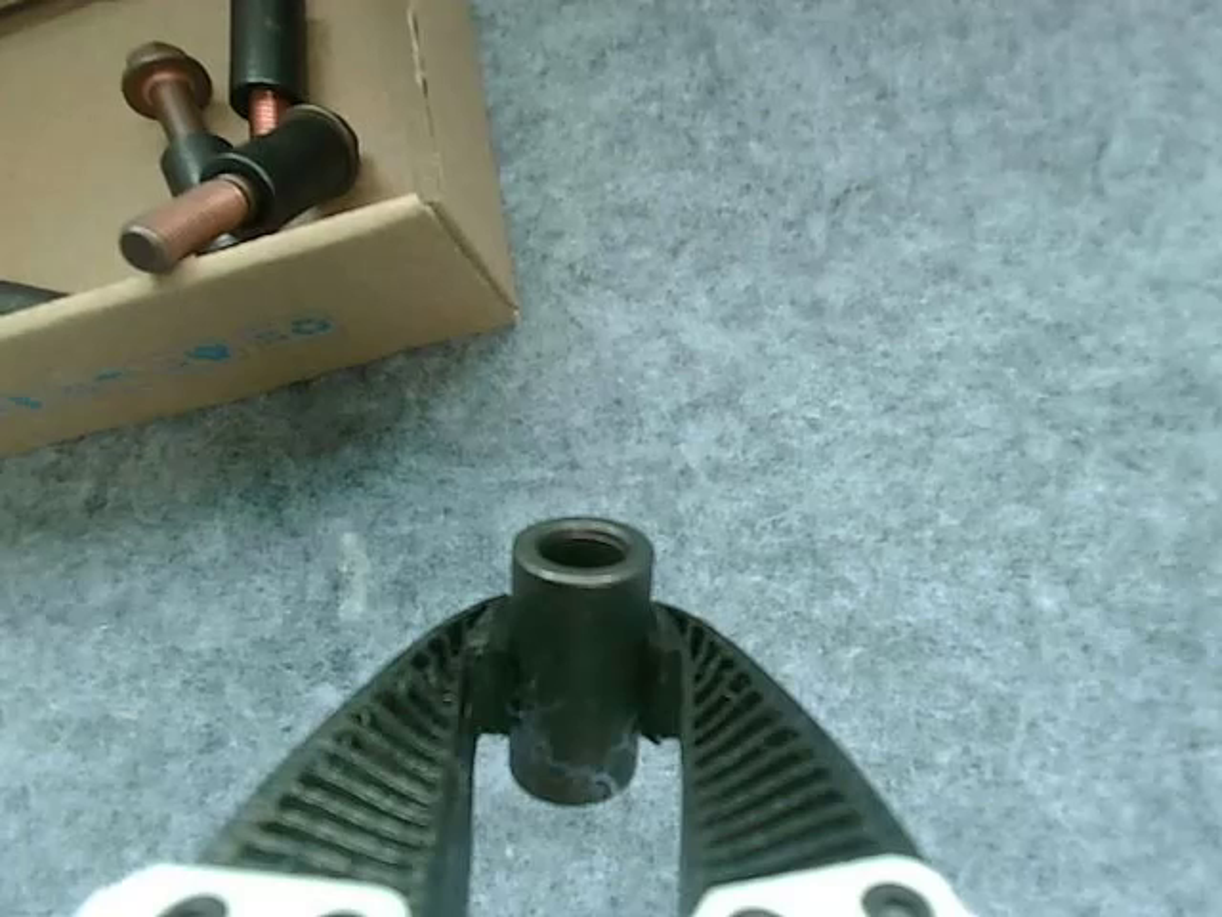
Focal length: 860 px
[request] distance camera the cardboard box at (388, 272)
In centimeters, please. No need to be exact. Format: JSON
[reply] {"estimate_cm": 16}
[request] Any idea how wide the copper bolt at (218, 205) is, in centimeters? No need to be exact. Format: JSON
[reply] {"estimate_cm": 1}
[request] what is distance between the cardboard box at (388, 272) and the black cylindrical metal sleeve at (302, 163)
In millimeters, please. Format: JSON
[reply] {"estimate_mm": 44}
